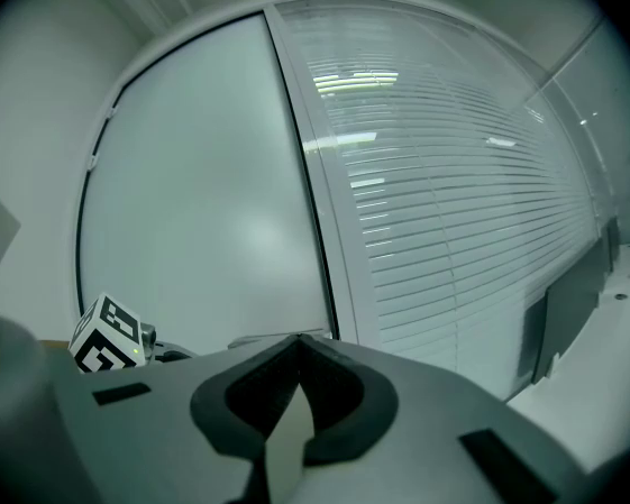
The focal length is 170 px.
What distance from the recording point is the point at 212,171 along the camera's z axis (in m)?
0.274

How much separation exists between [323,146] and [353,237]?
152 mm

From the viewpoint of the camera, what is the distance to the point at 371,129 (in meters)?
0.253

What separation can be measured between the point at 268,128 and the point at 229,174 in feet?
0.387

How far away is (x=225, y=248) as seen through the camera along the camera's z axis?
10.36 inches

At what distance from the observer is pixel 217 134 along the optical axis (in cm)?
28.0

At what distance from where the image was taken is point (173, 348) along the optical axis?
17.8 cm

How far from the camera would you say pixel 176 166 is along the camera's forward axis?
28.0cm

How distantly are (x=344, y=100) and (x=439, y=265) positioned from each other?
33.9 centimetres

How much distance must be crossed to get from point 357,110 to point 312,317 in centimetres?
37.1

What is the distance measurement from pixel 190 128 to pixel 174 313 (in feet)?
1.377

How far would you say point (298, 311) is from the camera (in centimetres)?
25.2

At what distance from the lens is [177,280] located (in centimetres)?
26.4

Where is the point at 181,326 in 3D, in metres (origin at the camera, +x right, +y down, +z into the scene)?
(-0.257, 0.146, 0.258)

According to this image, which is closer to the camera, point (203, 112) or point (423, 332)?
point (423, 332)

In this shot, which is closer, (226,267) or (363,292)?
(363,292)

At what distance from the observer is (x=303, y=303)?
25.3 cm

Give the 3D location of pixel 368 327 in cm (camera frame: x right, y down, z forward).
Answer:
(7.3, 10.1, 21.4)

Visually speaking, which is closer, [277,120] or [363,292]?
[363,292]

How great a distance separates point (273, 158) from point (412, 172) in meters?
0.238

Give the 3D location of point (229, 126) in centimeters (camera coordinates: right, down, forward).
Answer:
(-17.4, -26.5, 27.9)
